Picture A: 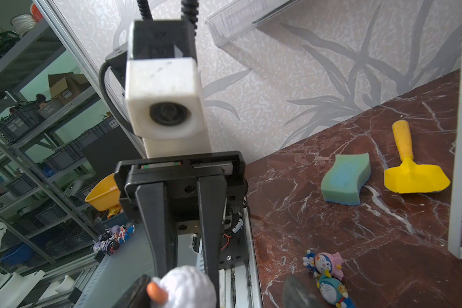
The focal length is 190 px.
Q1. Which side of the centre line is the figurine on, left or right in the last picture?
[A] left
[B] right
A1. B

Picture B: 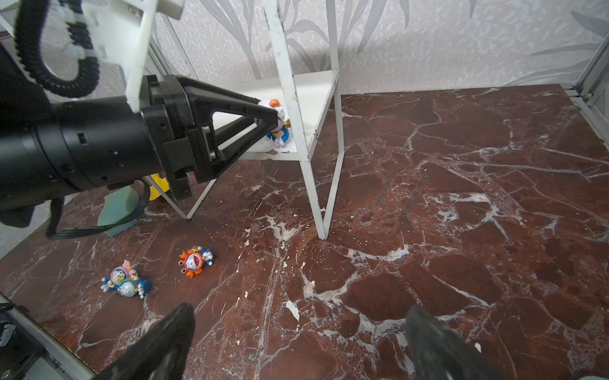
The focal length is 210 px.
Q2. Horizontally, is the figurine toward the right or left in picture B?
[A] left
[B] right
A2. A

